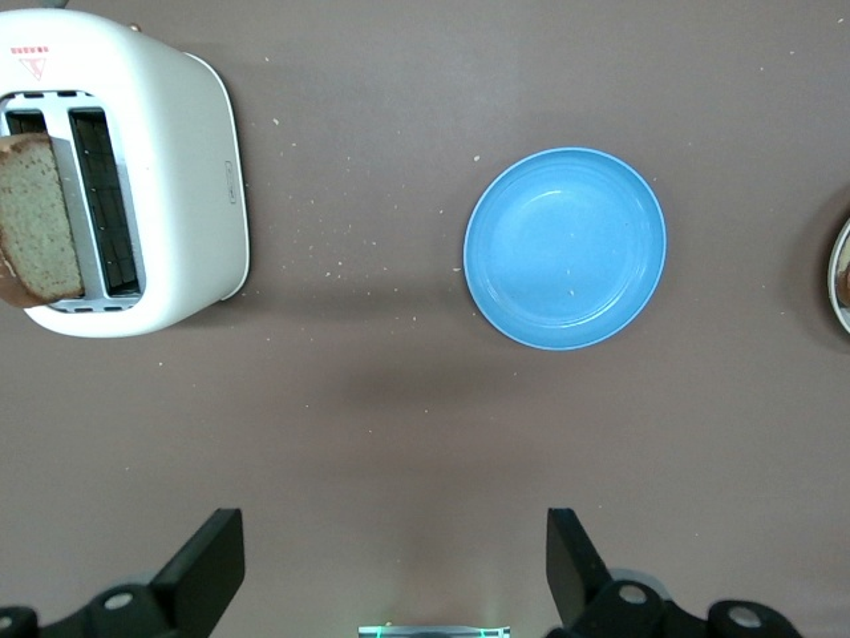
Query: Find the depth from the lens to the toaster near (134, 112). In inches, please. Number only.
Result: 13.5
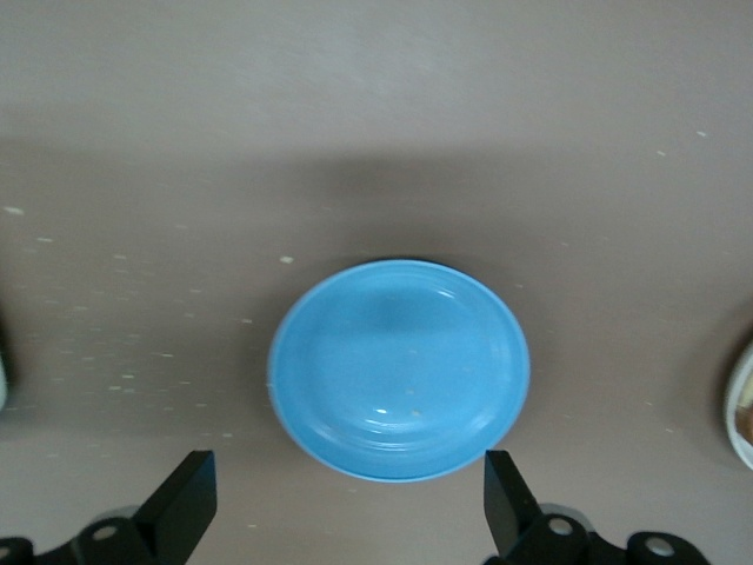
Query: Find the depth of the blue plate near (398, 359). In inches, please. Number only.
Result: 14.5
